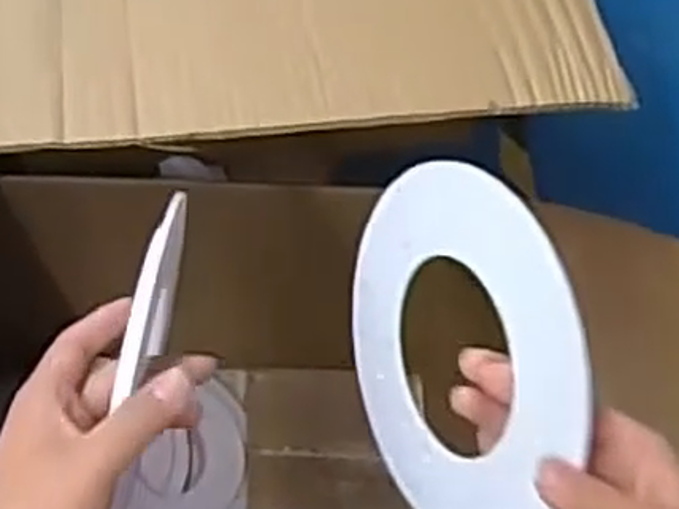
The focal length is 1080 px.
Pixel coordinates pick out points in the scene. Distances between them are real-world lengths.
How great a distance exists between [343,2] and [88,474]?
1.267 feet

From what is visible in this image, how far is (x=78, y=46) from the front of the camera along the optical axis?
69.6cm

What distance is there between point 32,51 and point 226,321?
1.368ft

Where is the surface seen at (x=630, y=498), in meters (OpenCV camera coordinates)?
(0.124, 0.104, 0.496)

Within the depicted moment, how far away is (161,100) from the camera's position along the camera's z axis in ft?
2.21

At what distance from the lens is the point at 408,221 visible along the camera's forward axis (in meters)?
0.59

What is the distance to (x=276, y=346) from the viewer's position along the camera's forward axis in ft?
3.48

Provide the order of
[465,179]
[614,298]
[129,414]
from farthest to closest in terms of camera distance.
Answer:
[614,298] → [465,179] → [129,414]

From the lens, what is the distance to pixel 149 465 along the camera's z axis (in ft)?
3.79

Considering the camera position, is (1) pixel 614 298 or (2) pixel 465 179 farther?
(1) pixel 614 298

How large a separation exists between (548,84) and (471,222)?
0.20m

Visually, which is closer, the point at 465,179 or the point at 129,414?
the point at 129,414

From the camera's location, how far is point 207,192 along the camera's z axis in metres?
0.98

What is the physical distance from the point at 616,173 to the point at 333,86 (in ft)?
2.67

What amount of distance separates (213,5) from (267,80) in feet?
0.28

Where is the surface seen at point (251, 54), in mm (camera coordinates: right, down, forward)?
(-59, -133, 707)

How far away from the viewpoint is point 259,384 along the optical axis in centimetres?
123.7

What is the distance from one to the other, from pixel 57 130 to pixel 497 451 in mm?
315

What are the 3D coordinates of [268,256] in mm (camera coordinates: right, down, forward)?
(-68, 1, 1018)

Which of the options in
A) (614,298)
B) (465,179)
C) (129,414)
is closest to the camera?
(129,414)

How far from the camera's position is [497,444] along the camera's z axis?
550 mm

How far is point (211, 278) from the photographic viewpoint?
1.03 metres
